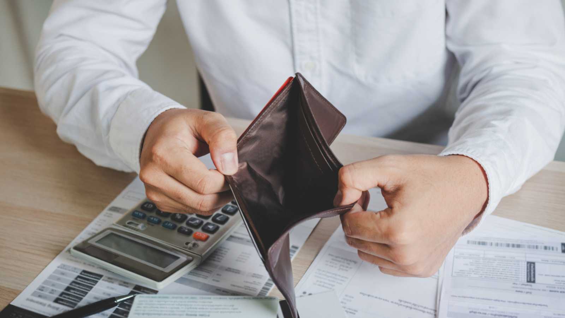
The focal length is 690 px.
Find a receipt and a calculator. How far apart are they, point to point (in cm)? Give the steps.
Receipt: pixel (203, 306), depth ≈ 59.0 cm
Calculator: pixel (157, 242), depth ≈ 64.9 cm
Offset across the image ≈ 6.9 cm
Depth offset = 64.9 - 59.0 = 5.9 cm
Straight-line distance = sqrt(offset across the image^2 + depth offset^2) = sqrt(6.9^2 + 5.9^2) = 9.1 cm
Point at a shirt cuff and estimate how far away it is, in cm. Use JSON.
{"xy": [490, 180], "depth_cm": 61.0}
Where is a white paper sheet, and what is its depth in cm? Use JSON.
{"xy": [104, 283], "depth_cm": 61.7}
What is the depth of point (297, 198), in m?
0.600
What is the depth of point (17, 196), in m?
0.735
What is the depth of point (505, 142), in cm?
65.3
